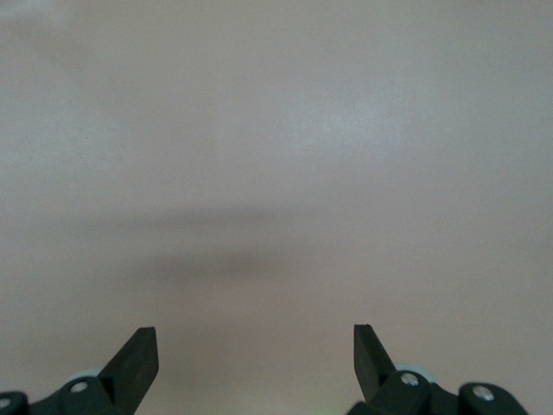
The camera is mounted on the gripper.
The distance from the camera to the surface at x=460, y=277 is 63.1cm.
From the viewpoint of this photo, the surface at x=459, y=193 is 60.9cm away.
The depth of the surface at x=313, y=55 is 58.6cm.
The camera is separated from the surface at x=187, y=124 by 61.1cm.
The picture puts the surface at x=460, y=129 at a depth of 59.3cm.
The depth at the surface at x=522, y=210 is 60.9cm.
The surface at x=340, y=142 lies at roughly 60.6cm from the camera.
